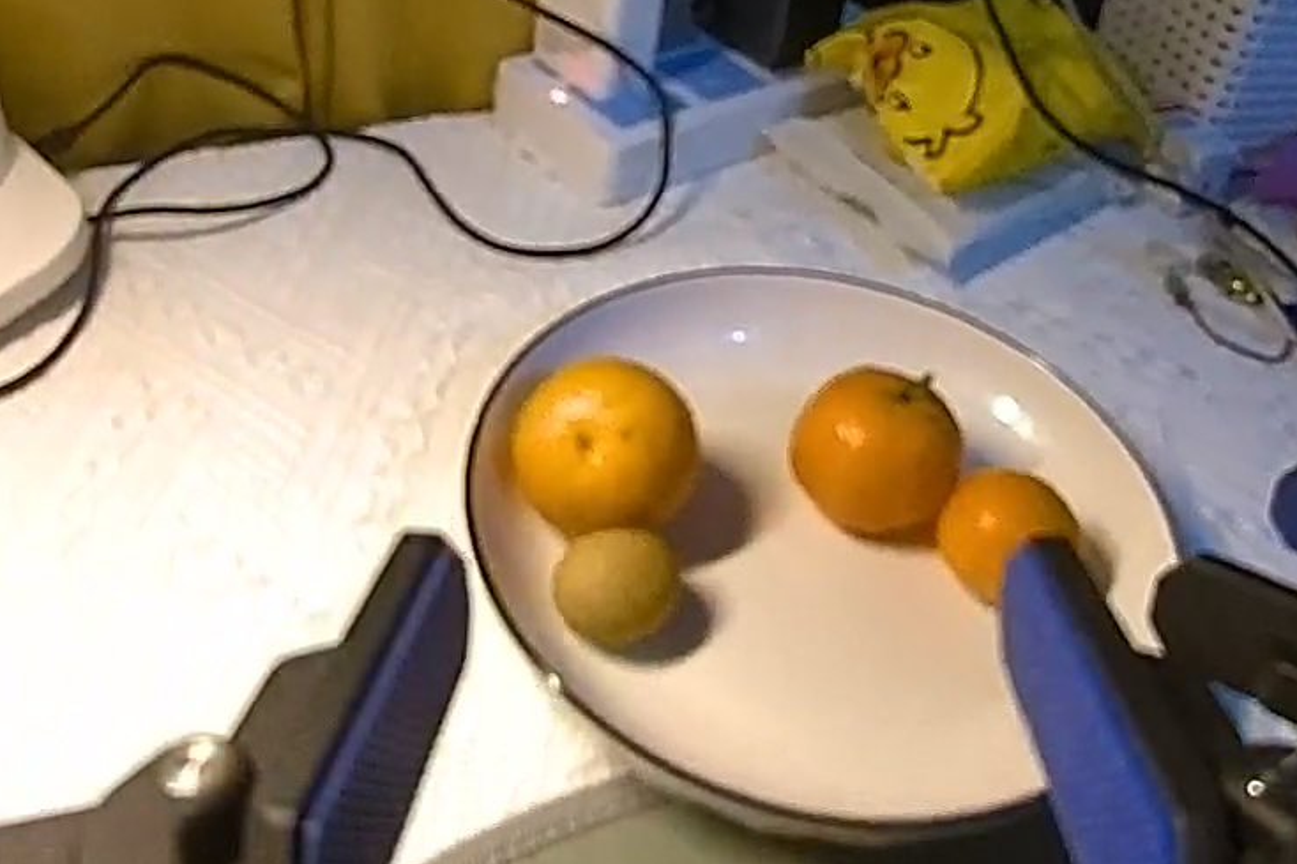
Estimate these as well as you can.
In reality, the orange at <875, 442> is 43mm wide.
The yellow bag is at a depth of 389mm.
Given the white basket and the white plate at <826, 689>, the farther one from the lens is the white basket.
